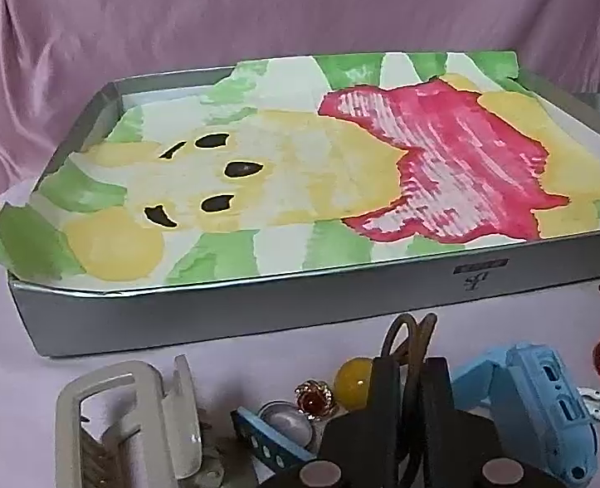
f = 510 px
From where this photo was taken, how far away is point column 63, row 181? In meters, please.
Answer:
approx. 0.257 m
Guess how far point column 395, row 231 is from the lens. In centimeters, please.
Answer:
approx. 25.0 cm
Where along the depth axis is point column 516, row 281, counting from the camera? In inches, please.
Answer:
approx. 8.0 in
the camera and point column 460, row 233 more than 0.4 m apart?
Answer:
no
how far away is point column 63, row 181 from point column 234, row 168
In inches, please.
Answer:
approx. 4.1 in
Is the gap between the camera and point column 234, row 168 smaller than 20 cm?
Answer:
no
